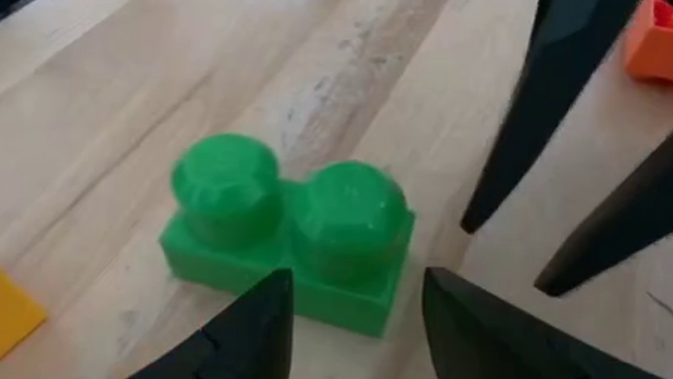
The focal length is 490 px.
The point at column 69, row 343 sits 0.12 m from the camera.
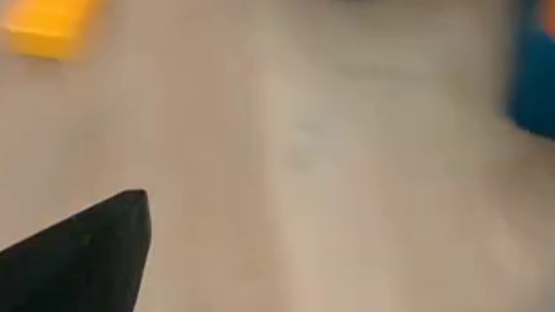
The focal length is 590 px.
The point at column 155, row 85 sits 0.31 m from the camera.
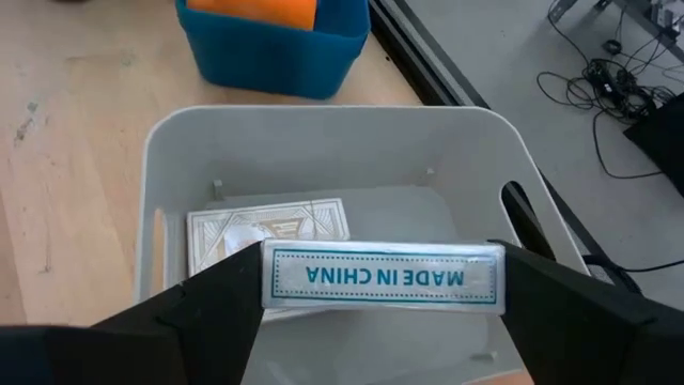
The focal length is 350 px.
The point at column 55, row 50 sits 0.25 m from the camera.
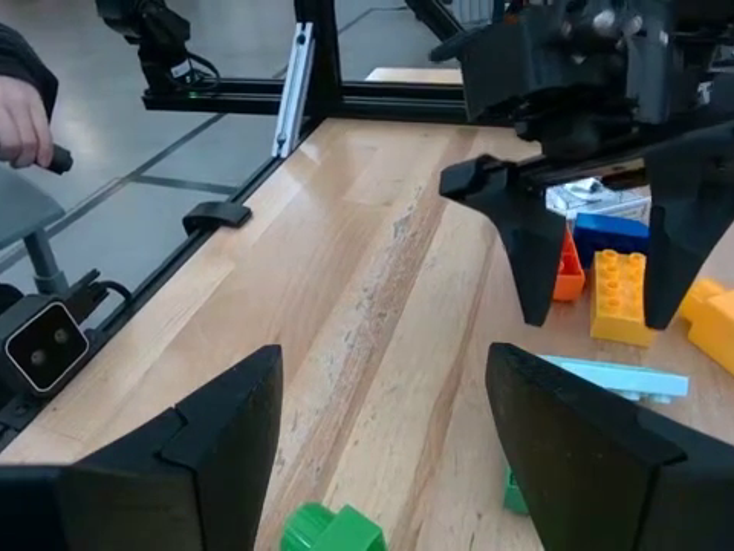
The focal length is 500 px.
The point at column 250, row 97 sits 0.64 m from the camera.
